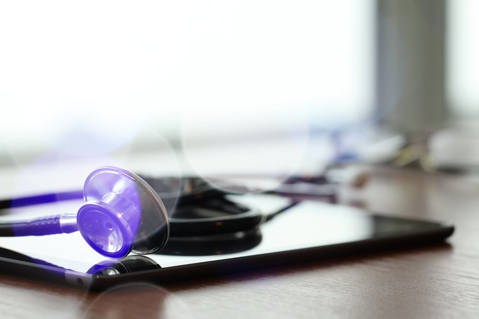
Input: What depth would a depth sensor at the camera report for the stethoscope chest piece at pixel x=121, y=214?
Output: 12.4 inches
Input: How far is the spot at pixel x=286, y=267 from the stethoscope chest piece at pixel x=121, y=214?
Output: 3.2 inches
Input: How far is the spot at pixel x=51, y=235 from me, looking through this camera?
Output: 13.7 inches
